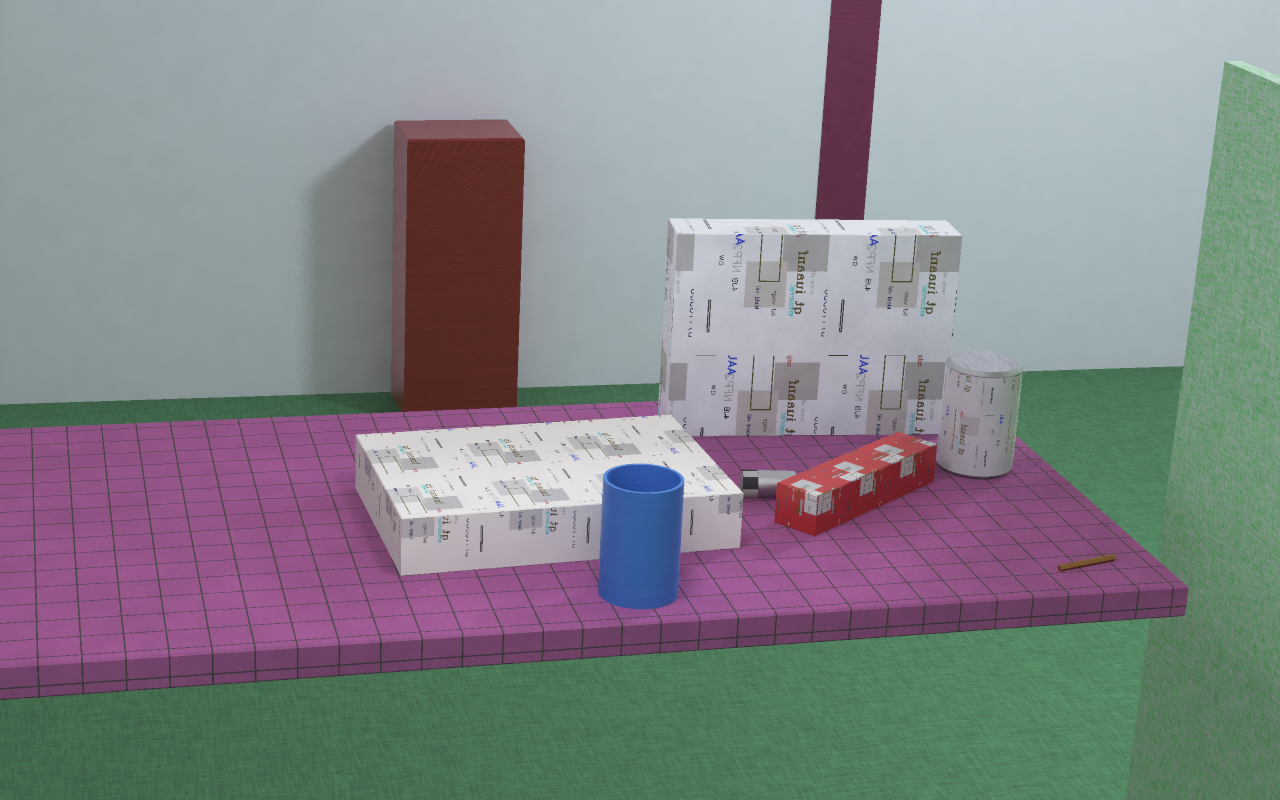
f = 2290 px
<question>Let me know whether the mug at (x=640, y=536) is farther from the camera than 80 cm.</question>
<answer>yes</answer>
<question>Let me know whether the can at (x=979, y=414) is farther from the camera than 90 cm.</question>
<answer>yes</answer>
<question>Let me know whether the box at (x=854, y=483) is farther from the camera than 100 cm.</question>
<answer>yes</answer>
<question>Let me know whether the spot at (x=251, y=651) is farther from the camera than 78 cm.</question>
<answer>yes</answer>
